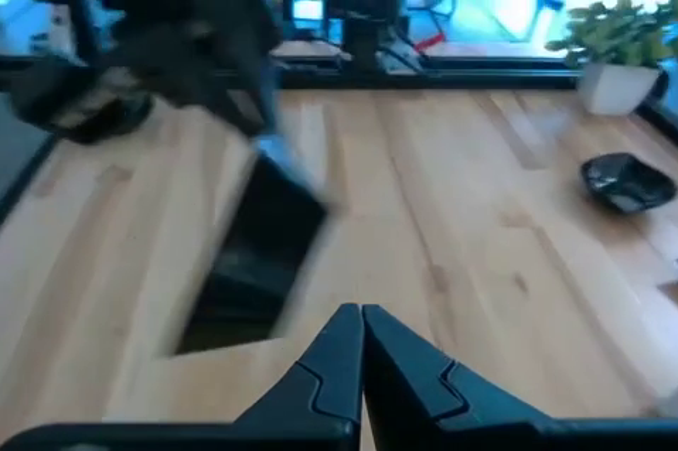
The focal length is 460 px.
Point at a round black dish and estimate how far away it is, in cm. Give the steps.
Pixel: (629, 187)
Edges: (586, 161), (660, 205)
Size in the image = sqrt((660 - 586)^2 + (205 - 161)^2) = 86 px
Real size ≈ 7.9 cm
Depth = focal length * real size / size in the image = 460 * 7.9 / 86 = 42.3 cm
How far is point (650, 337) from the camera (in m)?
0.339
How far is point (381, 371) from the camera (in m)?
0.082
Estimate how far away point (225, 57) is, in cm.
20.4
